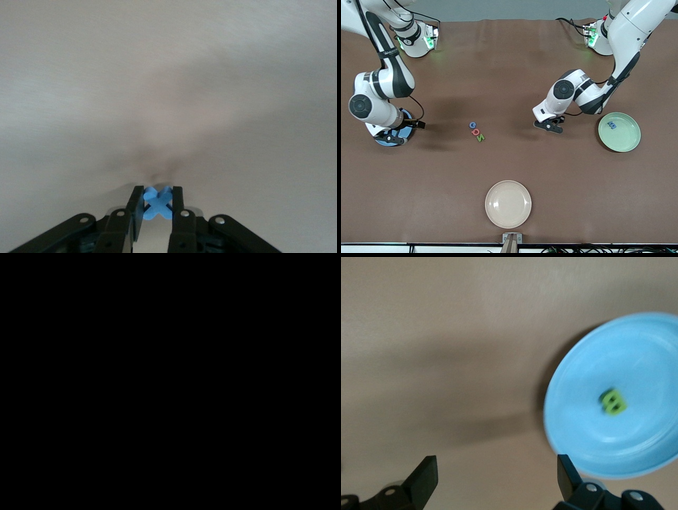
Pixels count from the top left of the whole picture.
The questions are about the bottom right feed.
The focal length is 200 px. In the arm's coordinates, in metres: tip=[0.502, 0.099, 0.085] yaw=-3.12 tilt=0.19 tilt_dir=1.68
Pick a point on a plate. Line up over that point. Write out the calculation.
Plate: pixel (636, 441)
Spot straight below the gripper: (499, 411)
Gap right in the image ≈ 0.176 m
Gap up in the image ≈ -0.045 m
Image right, in the arm's axes = (cos(yaw), sin(yaw)) = (cos(-3.12), sin(-3.12)) = (-1.000, -0.022)
Image up, in the arm's axes = (-sin(yaw), cos(yaw)) = (0.022, -1.000)
Move = gap right · image right + gap up · image up = 0.176 · (-1.000, -0.022) + (-0.045) · (0.022, -1.000) = (-0.177, 0.041) m
Goal = tip + move = (0.502, 0.099) + (-0.177, 0.041) = (0.325, 0.140) m
Length of the move = √((-0.177)² + 0.041²) = 0.182 m
Lined up before the move (within 0.02 m)? 0.182 ≥ 0.02, so no
